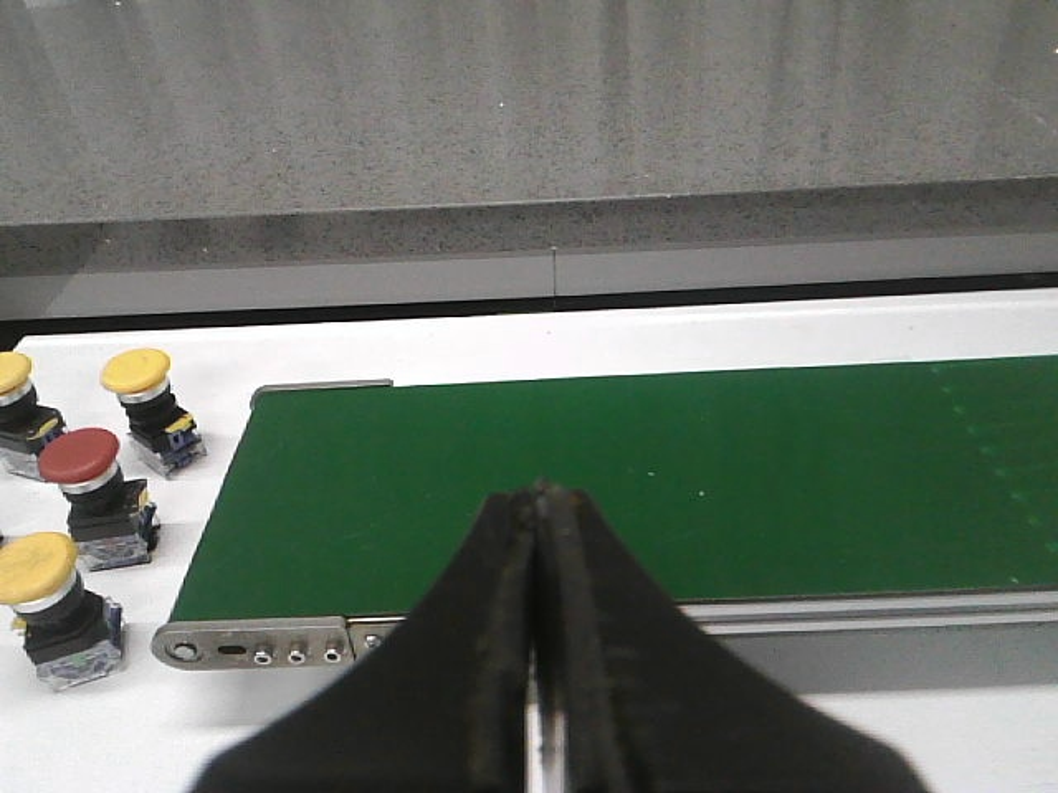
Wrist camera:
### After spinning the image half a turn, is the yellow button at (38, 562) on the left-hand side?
no

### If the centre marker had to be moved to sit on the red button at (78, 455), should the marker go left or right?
left

